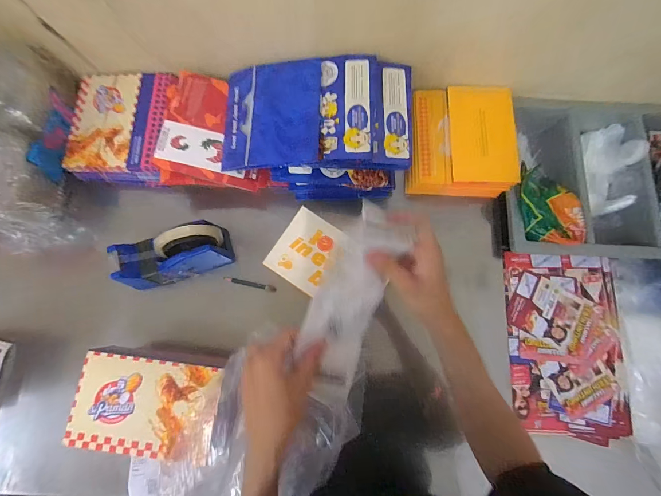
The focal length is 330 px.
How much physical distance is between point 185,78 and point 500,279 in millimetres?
618

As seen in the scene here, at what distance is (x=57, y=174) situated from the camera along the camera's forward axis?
1.741 feet

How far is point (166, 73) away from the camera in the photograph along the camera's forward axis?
0.55m

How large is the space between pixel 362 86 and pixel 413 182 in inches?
6.79

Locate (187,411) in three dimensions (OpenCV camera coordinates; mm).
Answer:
(-173, 198, 396)

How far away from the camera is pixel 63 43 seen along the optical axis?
0.51 meters

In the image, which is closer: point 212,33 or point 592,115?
point 212,33

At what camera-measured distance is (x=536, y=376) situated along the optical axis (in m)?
0.54

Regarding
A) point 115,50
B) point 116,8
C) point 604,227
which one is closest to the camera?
point 116,8

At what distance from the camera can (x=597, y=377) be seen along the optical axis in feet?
1.75

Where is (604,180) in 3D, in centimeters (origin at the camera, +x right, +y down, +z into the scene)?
(52.0, -12.8, 62.2)

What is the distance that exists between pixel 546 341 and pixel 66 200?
0.85m

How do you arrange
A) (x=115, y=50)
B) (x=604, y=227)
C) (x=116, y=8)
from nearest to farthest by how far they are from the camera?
(x=116, y=8)
(x=115, y=50)
(x=604, y=227)

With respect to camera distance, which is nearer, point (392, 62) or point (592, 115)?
point (392, 62)

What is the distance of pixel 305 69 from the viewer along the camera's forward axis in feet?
1.69

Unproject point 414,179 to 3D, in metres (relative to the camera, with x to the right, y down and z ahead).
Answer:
(0.142, -0.115, 0.552)

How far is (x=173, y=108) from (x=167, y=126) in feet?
0.12

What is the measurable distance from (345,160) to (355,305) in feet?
0.72

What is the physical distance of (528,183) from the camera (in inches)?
19.85

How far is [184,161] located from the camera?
504 millimetres

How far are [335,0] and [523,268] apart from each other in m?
0.51

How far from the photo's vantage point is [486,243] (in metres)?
0.56
